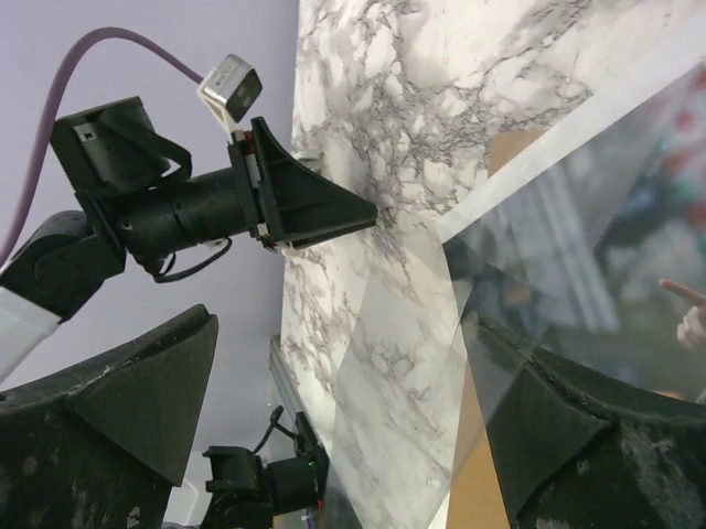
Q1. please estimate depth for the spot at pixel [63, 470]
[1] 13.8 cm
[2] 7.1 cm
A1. [2]

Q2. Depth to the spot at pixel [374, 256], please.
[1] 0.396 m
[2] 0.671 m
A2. [1]

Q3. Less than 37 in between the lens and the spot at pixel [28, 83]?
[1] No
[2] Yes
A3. [2]

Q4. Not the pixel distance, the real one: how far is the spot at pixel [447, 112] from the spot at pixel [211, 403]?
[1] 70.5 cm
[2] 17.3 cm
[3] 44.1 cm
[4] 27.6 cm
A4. [1]

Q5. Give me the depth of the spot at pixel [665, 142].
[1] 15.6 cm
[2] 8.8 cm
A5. [1]

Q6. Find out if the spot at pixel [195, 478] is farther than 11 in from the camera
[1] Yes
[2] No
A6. [1]

